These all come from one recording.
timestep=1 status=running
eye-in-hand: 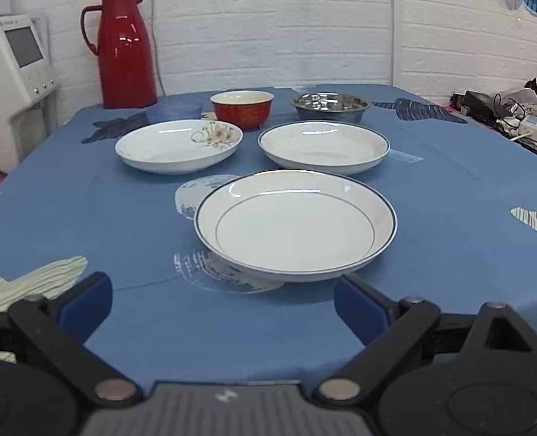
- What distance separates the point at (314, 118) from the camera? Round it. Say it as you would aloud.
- twenty-four inches
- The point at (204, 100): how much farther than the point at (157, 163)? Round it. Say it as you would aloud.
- seventeen inches
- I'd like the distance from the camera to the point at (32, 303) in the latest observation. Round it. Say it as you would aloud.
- three inches
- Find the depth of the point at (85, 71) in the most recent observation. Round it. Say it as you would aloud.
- thirty-four inches
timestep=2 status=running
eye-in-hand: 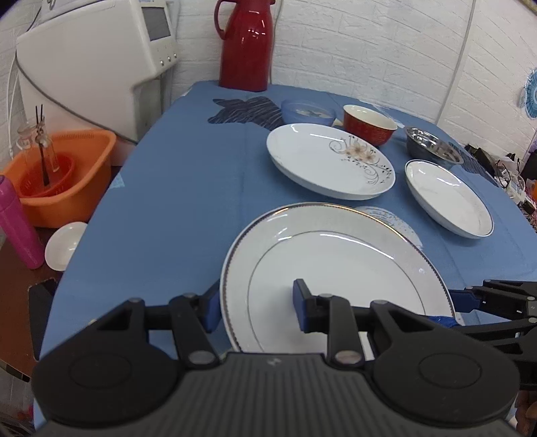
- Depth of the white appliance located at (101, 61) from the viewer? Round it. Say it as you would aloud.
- fourteen inches
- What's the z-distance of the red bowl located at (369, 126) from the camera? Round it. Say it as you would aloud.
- fifteen inches
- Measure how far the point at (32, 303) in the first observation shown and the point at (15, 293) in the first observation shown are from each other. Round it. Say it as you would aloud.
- ten inches
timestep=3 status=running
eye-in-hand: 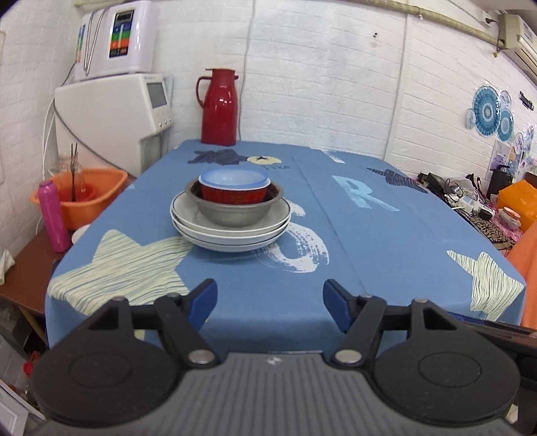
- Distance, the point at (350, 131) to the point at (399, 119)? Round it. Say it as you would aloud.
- ten inches
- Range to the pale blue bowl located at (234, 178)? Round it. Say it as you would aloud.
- fifteen inches
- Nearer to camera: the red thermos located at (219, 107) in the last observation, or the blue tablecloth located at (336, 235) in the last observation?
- the blue tablecloth
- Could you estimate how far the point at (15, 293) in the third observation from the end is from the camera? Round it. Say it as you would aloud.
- eleven inches
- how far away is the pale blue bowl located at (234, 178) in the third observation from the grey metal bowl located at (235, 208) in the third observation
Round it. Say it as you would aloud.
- three inches
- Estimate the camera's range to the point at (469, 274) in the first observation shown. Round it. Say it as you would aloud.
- twelve inches
